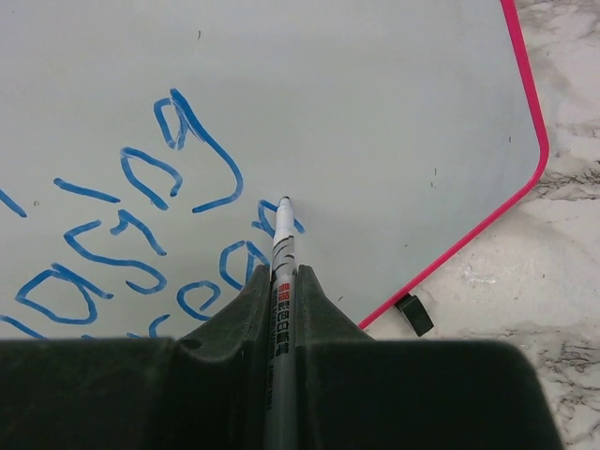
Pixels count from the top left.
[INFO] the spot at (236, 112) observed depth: 0.165 metres
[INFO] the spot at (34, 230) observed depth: 0.159 metres
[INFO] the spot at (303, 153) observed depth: 0.183 metres
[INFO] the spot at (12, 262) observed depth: 0.163 metres
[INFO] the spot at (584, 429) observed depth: 0.234 metres
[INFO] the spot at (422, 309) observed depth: 0.236 metres
